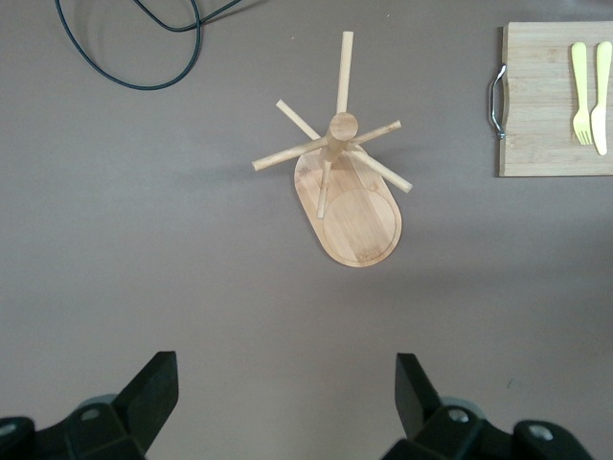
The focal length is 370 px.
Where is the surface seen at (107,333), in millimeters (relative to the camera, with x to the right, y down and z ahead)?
(-339, 168, 620)

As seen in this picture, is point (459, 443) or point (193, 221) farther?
point (193, 221)

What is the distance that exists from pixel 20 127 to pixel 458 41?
28.12 inches

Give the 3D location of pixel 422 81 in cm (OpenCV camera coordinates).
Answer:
(18.3, -24.6, 59.7)

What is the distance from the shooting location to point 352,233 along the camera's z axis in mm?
605

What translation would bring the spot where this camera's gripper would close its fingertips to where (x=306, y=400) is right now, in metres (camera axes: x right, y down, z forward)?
(0.004, 0.224, 0.475)

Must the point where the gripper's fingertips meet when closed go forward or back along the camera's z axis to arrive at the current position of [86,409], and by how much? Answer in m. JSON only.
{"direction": "back", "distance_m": 0.057}

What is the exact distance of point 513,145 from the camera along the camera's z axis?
1.944 feet

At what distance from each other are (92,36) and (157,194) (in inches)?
10.37

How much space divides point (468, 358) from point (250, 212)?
0.450 m

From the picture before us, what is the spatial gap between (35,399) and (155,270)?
0.305 metres

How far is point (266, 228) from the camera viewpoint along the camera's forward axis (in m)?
0.611

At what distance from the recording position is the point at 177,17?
57.9 centimetres

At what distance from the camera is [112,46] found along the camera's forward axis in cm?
58.0

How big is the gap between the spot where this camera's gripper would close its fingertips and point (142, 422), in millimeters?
62

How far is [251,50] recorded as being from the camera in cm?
58.7

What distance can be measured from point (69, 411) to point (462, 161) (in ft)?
2.581

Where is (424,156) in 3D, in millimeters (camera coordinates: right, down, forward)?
(189, -127, 607)

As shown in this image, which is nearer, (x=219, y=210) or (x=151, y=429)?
(x=151, y=429)

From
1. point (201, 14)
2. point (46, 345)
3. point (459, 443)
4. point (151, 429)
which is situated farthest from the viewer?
point (46, 345)

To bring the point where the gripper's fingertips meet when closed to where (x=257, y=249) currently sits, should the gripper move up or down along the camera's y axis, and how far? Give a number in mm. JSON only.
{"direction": "up", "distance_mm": 37}

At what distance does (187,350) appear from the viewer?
0.626m

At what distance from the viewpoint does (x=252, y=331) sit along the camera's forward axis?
0.626 m

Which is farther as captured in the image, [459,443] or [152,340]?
[152,340]

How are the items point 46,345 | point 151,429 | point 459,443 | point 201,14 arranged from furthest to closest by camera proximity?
point 46,345 → point 201,14 → point 151,429 → point 459,443

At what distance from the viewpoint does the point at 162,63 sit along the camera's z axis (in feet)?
1.917

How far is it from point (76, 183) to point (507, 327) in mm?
760
